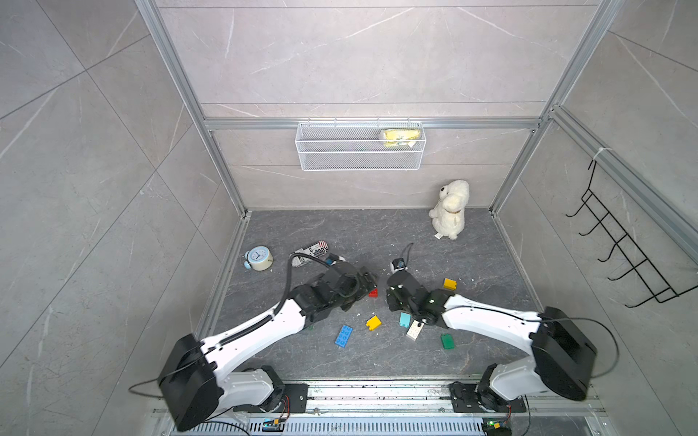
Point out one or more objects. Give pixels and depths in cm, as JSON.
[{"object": "blue long lego brick", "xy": [344, 335], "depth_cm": 85.4}, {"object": "tape roll", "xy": [259, 258], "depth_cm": 101.2}, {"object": "green flat lego brick", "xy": [448, 342], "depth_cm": 84.3}, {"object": "yellow stepped lego brick", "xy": [374, 322], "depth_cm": 88.6}, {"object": "black wire hook rack", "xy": [661, 290], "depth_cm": 59.1}, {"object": "white plush toy", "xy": [447, 218], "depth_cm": 107.3}]
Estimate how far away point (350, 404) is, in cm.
74.2
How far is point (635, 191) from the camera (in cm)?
61.9
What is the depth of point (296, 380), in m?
0.790
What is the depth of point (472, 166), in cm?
109.2
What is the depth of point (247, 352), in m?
0.459
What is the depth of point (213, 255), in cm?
105.2
